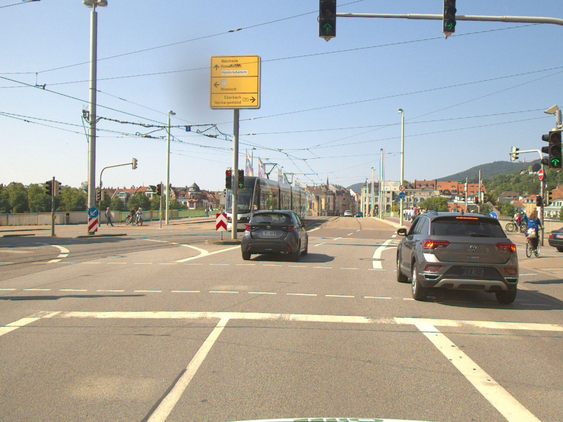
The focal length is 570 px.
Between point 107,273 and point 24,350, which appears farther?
point 107,273

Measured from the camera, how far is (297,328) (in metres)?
7.50

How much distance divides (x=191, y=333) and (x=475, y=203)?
40877mm

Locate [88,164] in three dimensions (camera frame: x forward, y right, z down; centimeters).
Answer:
(3259, -1089, -250)

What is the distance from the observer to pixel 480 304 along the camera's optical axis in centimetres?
973

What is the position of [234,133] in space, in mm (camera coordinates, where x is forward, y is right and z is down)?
(26251, -2179, -3423)

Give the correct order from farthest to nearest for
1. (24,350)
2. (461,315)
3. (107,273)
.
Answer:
1. (107,273)
2. (461,315)
3. (24,350)

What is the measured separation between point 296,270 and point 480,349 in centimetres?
822

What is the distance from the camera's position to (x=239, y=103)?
2595 centimetres

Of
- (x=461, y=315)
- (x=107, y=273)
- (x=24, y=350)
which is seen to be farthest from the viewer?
(x=107, y=273)

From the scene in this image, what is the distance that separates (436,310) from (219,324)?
3.59 meters

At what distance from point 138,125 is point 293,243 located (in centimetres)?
1809

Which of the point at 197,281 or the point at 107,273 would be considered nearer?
the point at 197,281

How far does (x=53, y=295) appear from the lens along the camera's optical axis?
33.7 ft

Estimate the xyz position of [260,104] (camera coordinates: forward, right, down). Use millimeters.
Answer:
(25752, -949, -4586)

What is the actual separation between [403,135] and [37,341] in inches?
1980

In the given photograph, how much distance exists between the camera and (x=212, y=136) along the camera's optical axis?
94.7 feet

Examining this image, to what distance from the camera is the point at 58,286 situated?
11.4 metres

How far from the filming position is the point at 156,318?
811cm

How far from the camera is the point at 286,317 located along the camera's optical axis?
8117 millimetres

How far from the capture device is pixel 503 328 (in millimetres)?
7626

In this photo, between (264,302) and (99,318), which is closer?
(99,318)

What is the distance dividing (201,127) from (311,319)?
23152mm
